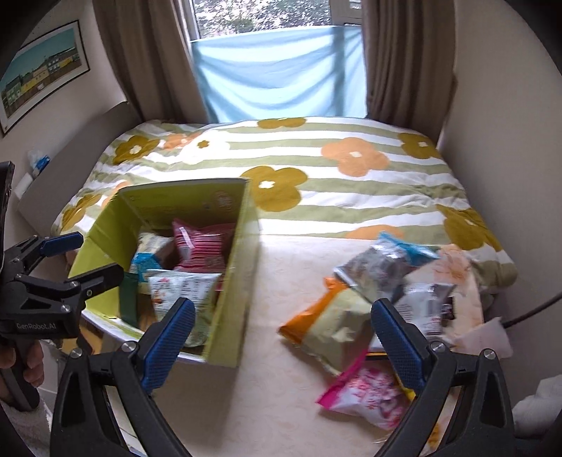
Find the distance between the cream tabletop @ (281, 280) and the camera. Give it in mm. 341
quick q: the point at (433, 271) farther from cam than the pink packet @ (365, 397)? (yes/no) Yes.
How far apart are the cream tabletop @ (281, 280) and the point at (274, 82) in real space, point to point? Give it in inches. 52.1
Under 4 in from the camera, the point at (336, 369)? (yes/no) No.
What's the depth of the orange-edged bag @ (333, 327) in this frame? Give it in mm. 242
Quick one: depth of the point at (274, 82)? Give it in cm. 110.9
